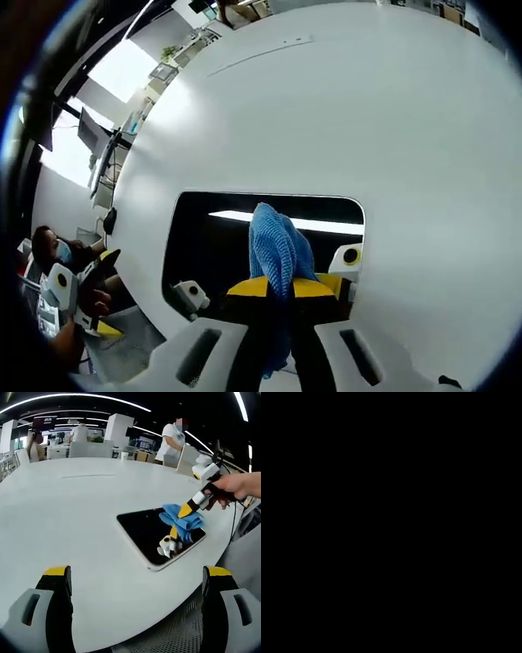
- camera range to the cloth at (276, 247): 3.9 inches.
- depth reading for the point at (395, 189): 4.2 inches.
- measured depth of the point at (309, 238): 5.0 inches.
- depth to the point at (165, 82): 91.9 inches.
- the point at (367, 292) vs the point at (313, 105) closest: The point at (367, 292).
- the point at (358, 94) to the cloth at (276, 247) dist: 7.2 inches.
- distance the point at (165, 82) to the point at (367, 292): 142.6 inches.
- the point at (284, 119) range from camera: 7.3 inches.
